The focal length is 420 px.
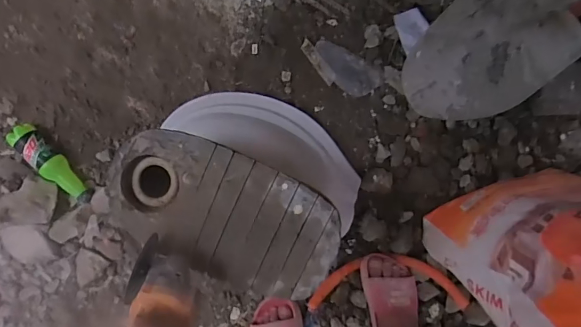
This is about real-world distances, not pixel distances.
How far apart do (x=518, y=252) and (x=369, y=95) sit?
0.414m

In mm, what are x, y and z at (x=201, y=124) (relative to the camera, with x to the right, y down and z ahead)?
(-171, -74, 814)

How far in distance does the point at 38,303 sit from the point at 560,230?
1004mm

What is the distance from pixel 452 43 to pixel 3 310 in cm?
106.9

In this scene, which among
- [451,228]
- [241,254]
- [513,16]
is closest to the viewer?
[241,254]

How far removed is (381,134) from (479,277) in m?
0.325

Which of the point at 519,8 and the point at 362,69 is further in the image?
the point at 362,69

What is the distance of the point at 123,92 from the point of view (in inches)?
35.19

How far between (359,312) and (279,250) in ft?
1.411

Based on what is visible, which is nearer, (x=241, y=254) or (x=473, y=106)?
(x=241, y=254)

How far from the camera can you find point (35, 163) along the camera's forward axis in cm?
85.8

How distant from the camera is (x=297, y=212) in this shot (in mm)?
572

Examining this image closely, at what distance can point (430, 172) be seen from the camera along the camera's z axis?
87.0cm

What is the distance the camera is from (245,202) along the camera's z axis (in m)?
0.578

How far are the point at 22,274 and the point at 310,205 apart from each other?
721 millimetres

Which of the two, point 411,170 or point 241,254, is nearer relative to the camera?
point 241,254

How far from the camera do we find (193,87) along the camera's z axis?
876 millimetres

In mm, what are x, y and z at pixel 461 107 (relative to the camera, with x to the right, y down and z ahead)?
(334, -109, 824)

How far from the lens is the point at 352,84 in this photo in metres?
0.856

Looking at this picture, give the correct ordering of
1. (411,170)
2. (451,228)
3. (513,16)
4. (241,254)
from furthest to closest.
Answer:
(411,170), (451,228), (513,16), (241,254)

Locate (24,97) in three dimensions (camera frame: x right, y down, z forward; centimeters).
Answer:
(-56.5, -14.0, 89.7)

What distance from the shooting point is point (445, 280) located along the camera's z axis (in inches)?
34.55

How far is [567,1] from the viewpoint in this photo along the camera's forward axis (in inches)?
21.23
